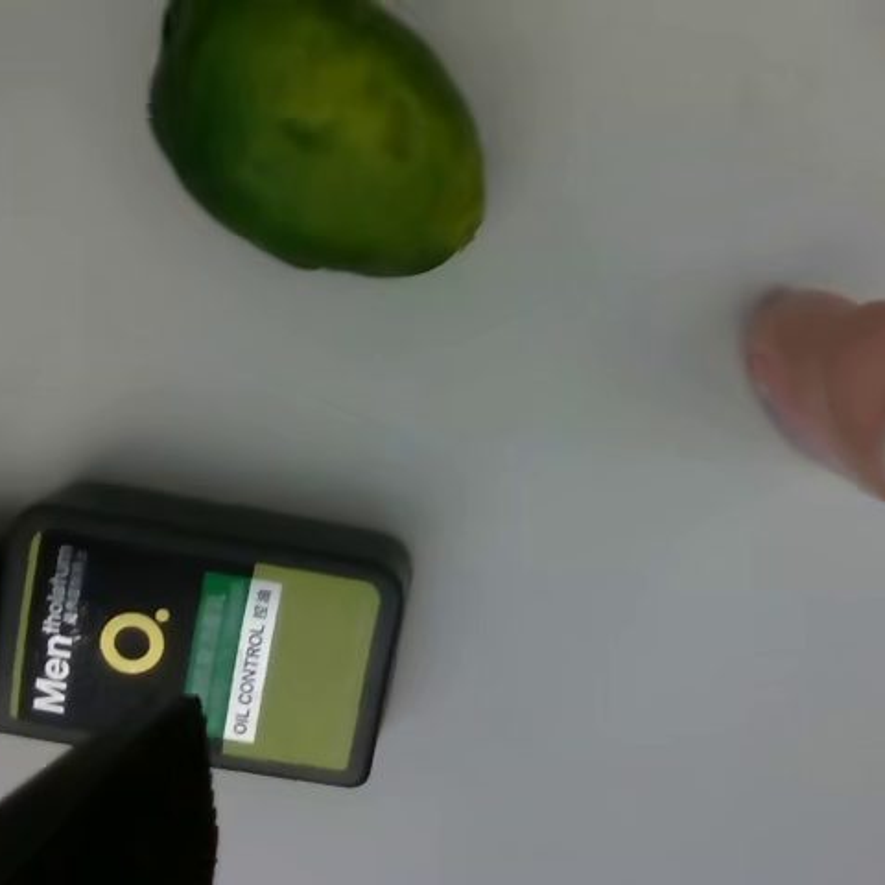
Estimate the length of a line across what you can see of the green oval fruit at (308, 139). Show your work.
True size ≈ 7.9 cm
Edge pixels: (155, 139), (480, 139)
Size in the image = 480 − 155 = 325 px
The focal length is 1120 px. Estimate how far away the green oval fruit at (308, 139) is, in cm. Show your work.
Depth = focal length × true size ÷ size in the image = 1120 × 7.9 ÷ 325 = 27.2 cm
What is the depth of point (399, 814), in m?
0.351
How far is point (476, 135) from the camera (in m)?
0.285
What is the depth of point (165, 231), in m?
0.318
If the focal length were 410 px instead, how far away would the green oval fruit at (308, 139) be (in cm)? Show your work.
Depth = focal length × true size ÷ size in the image = 410 × 7.9 ÷ 325 = 10.0 cm
